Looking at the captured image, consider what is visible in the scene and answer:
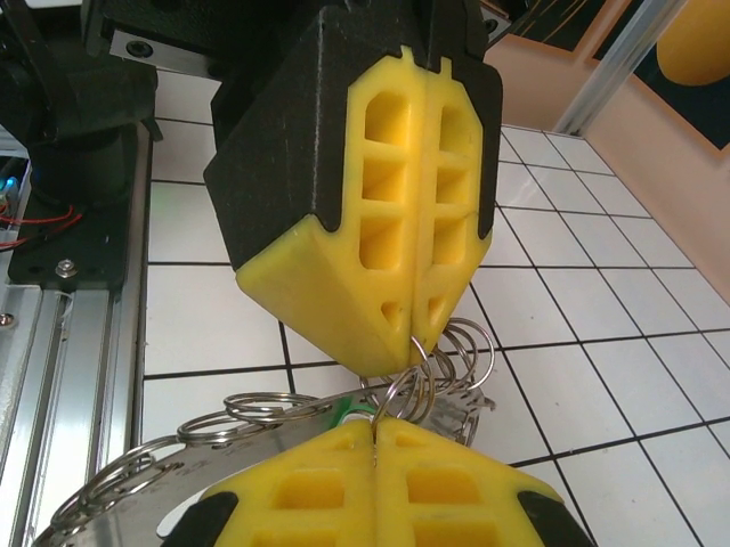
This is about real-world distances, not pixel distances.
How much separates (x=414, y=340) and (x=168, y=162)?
0.41 meters

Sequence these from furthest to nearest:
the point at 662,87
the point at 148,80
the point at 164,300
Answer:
the point at 662,87
the point at 164,300
the point at 148,80

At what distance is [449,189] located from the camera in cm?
10.3

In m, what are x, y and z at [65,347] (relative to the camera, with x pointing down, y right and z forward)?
(0.045, -0.198, 0.295)

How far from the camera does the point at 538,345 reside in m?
0.43

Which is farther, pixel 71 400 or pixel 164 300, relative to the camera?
pixel 164 300

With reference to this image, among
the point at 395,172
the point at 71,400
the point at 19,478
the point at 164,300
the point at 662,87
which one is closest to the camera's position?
the point at 395,172

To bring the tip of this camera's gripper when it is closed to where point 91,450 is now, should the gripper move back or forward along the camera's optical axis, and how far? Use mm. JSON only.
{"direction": "forward", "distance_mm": 168}

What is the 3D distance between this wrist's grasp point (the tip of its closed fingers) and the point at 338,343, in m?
0.02

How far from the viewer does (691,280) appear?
0.60 metres

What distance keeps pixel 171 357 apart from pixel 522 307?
0.33m

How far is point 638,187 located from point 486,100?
2.575ft

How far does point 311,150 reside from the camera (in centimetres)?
7.5

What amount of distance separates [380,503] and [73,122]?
314mm

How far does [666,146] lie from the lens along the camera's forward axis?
0.71 meters

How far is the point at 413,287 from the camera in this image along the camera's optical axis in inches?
3.67

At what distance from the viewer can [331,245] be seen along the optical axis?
0.08 m

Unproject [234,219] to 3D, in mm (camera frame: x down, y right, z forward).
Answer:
(-13, -29, 100)

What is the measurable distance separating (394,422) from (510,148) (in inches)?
26.56

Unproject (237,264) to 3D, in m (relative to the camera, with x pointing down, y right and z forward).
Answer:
(-0.003, -0.028, 0.099)

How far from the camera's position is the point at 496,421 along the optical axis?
364 millimetres

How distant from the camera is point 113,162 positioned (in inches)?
13.38

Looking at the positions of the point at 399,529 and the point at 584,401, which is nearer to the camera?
the point at 399,529

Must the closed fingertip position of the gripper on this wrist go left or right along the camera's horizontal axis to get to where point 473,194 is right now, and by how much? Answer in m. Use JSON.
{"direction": "right", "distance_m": 0.023}

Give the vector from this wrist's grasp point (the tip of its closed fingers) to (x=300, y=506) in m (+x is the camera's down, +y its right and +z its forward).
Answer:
(0.002, -0.012, -0.021)

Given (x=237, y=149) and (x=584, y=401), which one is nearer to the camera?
(x=237, y=149)

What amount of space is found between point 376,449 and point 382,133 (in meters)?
0.06
